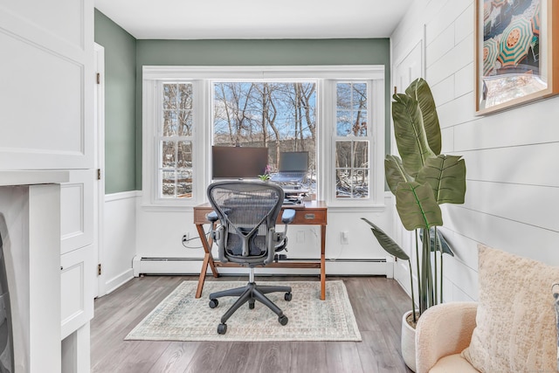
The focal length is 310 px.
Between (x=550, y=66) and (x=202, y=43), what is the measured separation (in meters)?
3.12

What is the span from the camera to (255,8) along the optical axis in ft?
9.11

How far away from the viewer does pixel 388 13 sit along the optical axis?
2.87m

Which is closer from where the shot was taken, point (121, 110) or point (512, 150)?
point (512, 150)

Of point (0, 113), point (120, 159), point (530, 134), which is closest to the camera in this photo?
point (0, 113)

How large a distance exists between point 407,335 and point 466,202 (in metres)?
0.83

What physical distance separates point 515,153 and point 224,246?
187 cm

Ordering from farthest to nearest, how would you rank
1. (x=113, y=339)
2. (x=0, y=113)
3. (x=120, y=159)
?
1. (x=120, y=159)
2. (x=113, y=339)
3. (x=0, y=113)

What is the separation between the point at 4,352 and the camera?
702 mm

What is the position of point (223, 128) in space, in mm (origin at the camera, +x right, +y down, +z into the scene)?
(-634, -649, 3543)

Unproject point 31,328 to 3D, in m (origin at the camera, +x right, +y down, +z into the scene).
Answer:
(-0.57, 0.33, 0.72)

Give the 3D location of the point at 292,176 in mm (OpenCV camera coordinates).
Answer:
(130, -108, 3229)

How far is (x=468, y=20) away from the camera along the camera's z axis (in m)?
1.77

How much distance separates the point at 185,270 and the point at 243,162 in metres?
1.36

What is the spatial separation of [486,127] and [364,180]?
185cm

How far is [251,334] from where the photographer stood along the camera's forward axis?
2.17 metres

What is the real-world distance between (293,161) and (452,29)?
5.61 ft

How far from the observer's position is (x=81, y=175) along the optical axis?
4.56ft

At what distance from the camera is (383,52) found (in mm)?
3359

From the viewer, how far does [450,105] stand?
2.01 meters

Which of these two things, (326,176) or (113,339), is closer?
(113,339)

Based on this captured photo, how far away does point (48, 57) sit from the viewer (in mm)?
1177
